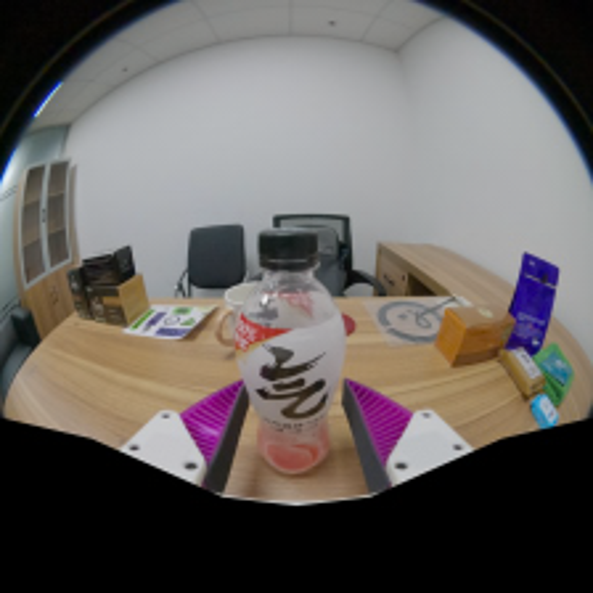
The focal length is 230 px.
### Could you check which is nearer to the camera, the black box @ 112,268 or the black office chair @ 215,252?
The black box.

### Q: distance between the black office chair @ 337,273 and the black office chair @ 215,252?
approx 74.2cm

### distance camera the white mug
It's about 38.0cm away.

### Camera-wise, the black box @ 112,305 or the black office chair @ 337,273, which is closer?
The black box, I think.

